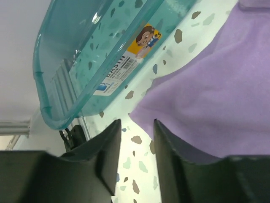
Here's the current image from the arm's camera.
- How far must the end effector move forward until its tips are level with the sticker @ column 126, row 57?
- ~0.10 m
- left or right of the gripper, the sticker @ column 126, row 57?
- left
